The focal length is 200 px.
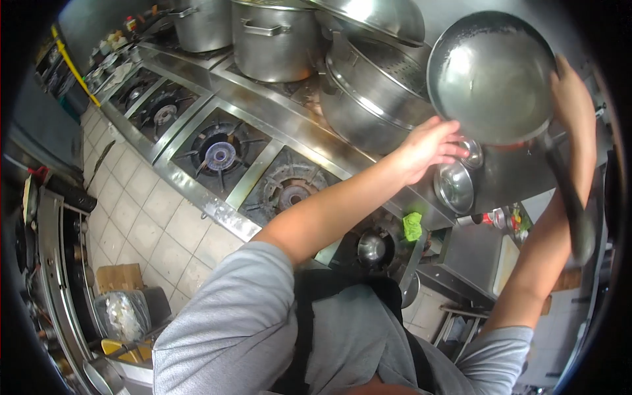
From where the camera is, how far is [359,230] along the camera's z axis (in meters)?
0.740

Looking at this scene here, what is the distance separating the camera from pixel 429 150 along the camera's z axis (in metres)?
0.250

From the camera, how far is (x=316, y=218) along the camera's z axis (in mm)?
274

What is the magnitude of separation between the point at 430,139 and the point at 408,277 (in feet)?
2.136

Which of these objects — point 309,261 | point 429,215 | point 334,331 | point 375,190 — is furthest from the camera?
point 429,215

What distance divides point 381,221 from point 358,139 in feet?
1.064

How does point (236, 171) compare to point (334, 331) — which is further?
point (236, 171)

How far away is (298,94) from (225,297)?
0.652m

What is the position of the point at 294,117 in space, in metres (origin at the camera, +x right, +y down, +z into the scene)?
(-0.065, -0.289, 0.705)

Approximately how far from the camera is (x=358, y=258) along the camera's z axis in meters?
0.729

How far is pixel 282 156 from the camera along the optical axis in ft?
2.403

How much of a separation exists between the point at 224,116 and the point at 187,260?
106.2 cm

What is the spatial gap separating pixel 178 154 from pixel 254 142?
31.3 centimetres

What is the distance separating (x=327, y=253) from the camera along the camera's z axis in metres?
0.677

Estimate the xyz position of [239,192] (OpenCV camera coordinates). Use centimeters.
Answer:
(-24.6, -1.4, 66.2)

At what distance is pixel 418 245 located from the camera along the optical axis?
72.2 centimetres

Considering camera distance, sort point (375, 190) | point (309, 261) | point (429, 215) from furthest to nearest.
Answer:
point (429, 215) → point (309, 261) → point (375, 190)

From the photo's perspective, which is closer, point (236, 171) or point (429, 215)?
point (236, 171)

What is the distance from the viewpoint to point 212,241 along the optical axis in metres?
1.286

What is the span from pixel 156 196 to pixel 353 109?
150.7cm

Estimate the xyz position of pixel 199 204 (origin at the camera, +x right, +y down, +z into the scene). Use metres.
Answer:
(-0.393, 0.026, 0.631)

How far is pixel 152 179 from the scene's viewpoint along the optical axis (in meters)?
1.224

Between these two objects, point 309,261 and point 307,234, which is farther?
point 309,261
